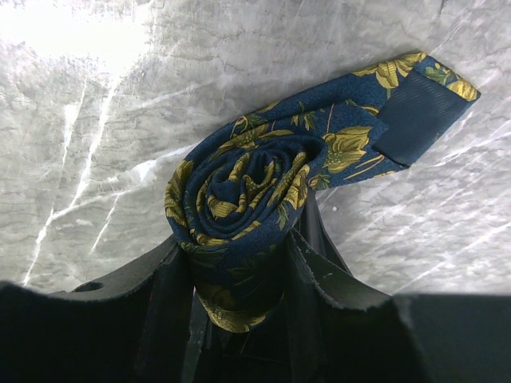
- fingertip distance (the fabric at (362, 125)): 7.8 cm
